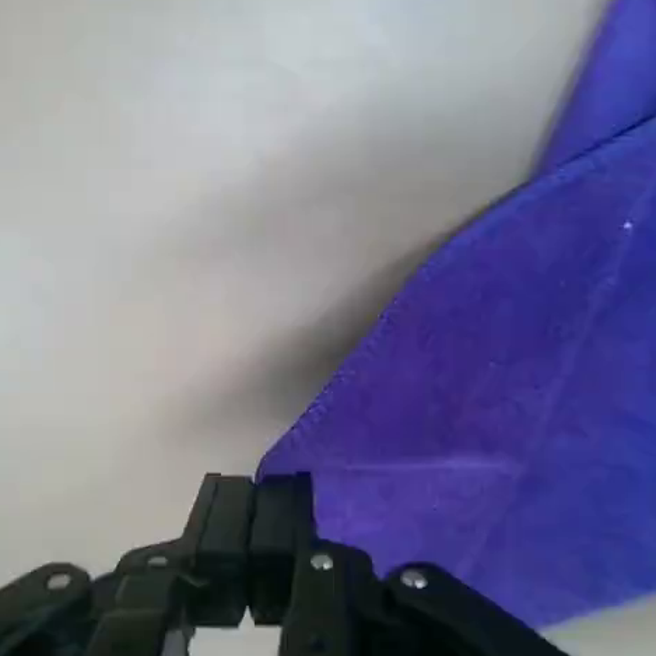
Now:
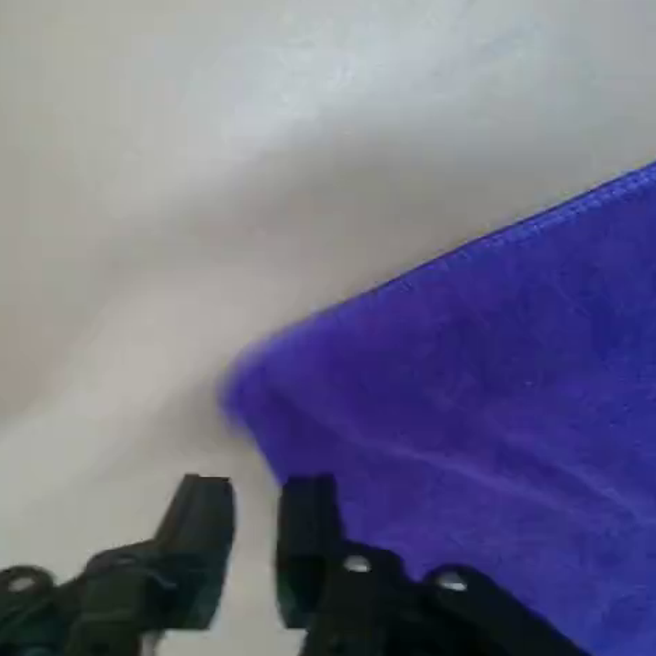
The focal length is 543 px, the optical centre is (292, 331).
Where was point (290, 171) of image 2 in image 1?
[0, 81]
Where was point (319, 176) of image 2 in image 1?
[25, 85]
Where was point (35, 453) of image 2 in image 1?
out of view
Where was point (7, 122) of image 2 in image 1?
out of view
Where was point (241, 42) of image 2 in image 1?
out of view
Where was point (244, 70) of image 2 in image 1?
out of view
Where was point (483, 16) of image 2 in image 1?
out of view
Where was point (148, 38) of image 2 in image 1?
out of view
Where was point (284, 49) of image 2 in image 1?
out of view
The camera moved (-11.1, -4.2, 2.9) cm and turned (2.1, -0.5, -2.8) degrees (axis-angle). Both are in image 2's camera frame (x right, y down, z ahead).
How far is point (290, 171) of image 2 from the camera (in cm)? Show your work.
Same point in image 1: (0, 81)
Lens distortion: small
With the camera's turn undone = (0, 81) rotated by (-2.1, 0.5, 2.8) degrees = (23, 92)
Shift in x = 23 - 290 = -267 px
Pixels from centre = 23 - 292 = -269 px
Depth = (focal length * move right - pixels from centre * move ahead) / shift = (543 * (-11.1) - (-269) * 2.9) / (-267) = (-6027.3 - (-780.1)) / (-267) = -5247.2 / (-267) = 19.7 cm
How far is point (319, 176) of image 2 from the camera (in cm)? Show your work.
Same point in image 1: (25, 85)
Lens distortion: small
With the camera's turn undone = (25, 85) rotated by (-2.1, 0.5, 2.8) degrees = (47, 97)
Shift in x = 47 - 319 = -272 px
Pixels from centre = 47 - 292 = -245 px
Depth = (focal length * move right - pixels from centre * move ahead) / shift = (543 * (-11.1) - (-245) * 2.9) / (-272) = (-6027.3 - (-710.5)) / (-272) = -5316.8 / (-272) = 19.5 cm
